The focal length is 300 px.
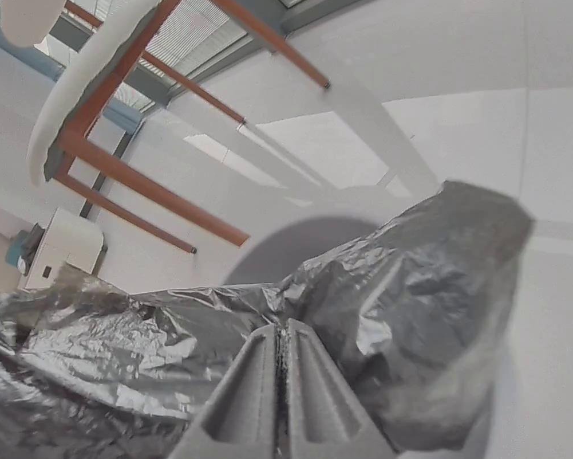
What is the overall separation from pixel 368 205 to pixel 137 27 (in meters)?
0.437

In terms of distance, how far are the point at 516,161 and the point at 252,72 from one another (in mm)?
952

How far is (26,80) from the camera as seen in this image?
2011 mm

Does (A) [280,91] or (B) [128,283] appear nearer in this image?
(A) [280,91]

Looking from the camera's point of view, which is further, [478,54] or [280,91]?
[280,91]

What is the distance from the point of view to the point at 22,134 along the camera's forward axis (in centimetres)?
211.1

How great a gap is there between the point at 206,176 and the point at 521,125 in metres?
0.835

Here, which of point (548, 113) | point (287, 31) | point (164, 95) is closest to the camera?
point (548, 113)

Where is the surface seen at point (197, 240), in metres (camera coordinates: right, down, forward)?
(-0.248, 0.037, 0.820)

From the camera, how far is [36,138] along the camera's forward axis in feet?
0.921

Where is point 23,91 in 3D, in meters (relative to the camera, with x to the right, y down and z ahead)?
(-2.529, -1.189, 2.019)

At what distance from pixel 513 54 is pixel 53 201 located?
132.35 inches

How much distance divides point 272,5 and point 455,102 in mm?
775

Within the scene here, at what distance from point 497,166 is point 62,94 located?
1.729 feet

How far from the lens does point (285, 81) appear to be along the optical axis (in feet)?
2.547

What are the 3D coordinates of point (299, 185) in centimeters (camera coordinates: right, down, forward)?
(2.4, -8.4, 57.0)

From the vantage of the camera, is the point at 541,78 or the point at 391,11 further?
the point at 391,11

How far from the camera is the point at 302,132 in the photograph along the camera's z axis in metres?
0.628

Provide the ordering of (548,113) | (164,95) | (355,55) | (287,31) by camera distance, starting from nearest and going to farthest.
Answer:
(548,113), (355,55), (287,31), (164,95)

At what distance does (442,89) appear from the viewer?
0.394 metres

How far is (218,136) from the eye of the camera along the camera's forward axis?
3.196 ft

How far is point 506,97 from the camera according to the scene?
312 mm

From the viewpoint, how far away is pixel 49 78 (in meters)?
2.139
